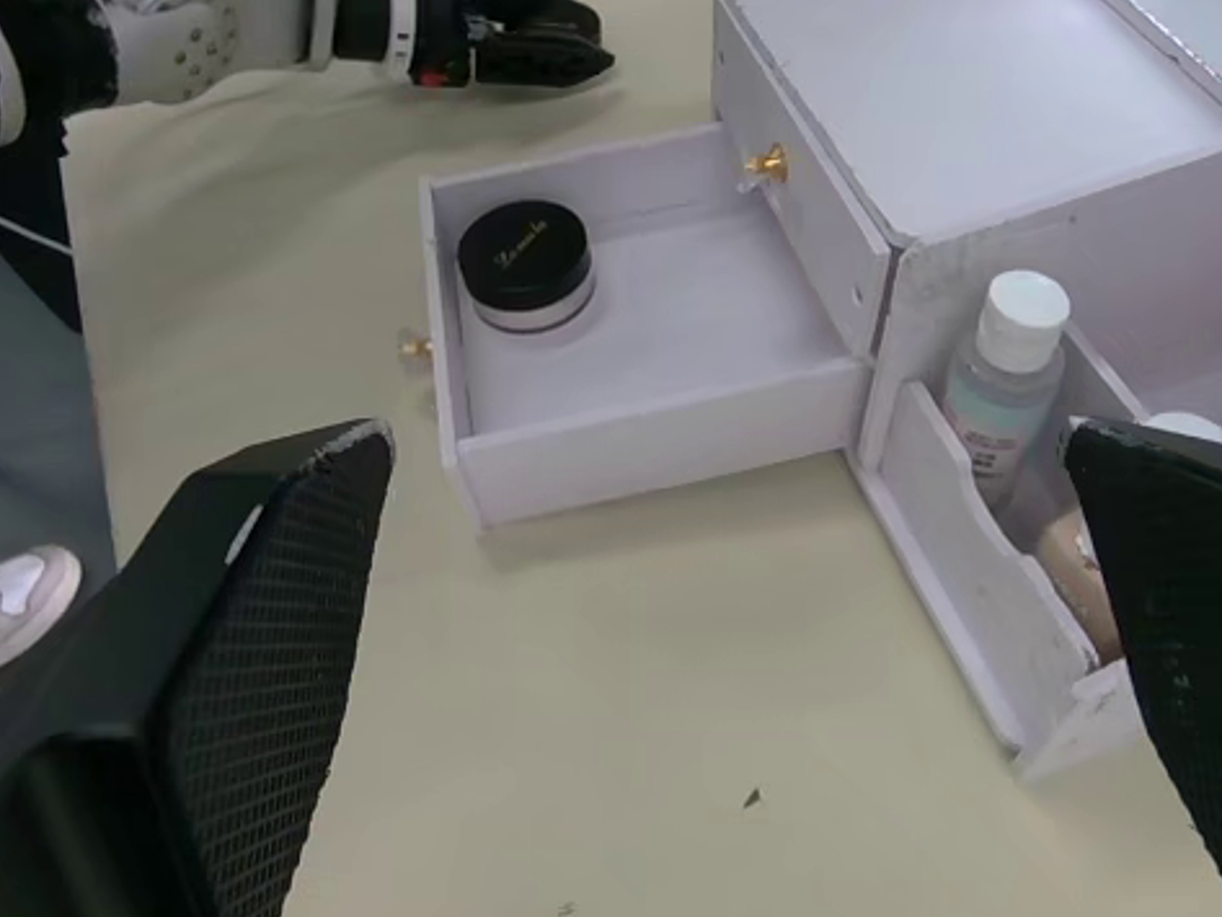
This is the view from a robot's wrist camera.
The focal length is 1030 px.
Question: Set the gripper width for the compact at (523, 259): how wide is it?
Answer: 5.0 centimetres

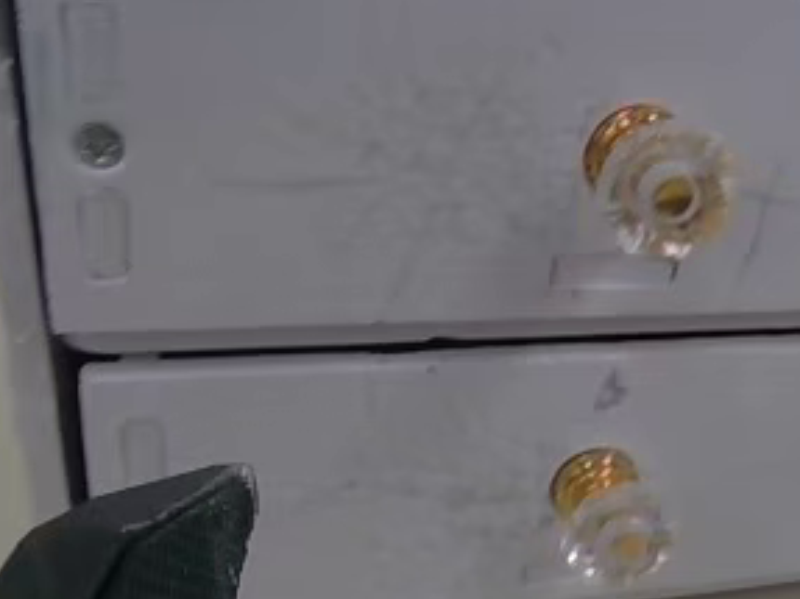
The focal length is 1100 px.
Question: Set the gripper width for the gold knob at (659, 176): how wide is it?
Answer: 1.7 centimetres

